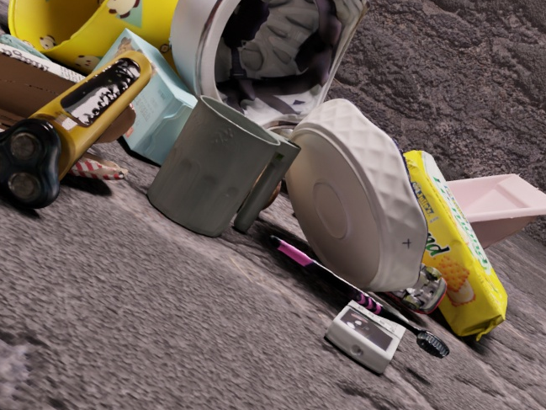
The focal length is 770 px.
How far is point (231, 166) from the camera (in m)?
0.68
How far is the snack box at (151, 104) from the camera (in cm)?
84.6
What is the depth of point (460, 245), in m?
0.90
